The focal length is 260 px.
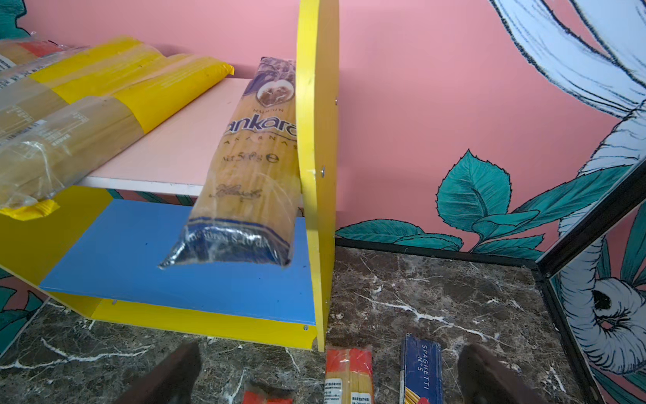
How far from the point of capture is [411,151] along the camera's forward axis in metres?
0.513

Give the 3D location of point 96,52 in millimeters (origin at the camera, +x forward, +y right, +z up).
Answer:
(322, -269, 167)

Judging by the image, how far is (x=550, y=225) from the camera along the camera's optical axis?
0.577m

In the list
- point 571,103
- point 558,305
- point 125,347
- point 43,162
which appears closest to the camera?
point 43,162

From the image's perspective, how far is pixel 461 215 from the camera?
0.603 meters

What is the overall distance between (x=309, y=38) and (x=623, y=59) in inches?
18.90

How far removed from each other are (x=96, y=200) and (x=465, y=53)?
2.411ft

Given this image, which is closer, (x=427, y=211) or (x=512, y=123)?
(x=512, y=123)

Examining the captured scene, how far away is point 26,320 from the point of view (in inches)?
23.79

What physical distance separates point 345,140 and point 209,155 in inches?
12.53

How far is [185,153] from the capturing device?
10.05 inches

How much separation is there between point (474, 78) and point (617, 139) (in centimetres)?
26.8

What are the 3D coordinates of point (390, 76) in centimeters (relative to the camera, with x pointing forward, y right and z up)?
(42.9, 11.1, 19.1)

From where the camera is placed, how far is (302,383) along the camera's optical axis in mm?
478

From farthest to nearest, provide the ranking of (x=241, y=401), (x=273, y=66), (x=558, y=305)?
(x=558, y=305)
(x=241, y=401)
(x=273, y=66)

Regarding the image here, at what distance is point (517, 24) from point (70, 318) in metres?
0.958

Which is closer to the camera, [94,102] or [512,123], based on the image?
[94,102]

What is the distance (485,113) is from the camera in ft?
1.454

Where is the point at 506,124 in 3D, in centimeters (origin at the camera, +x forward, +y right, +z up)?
(44.9, 31.9, 12.5)

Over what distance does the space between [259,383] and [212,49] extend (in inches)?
21.86

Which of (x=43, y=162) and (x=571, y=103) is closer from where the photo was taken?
(x=43, y=162)

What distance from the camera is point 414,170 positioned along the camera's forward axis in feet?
1.777

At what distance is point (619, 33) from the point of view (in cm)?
34.3
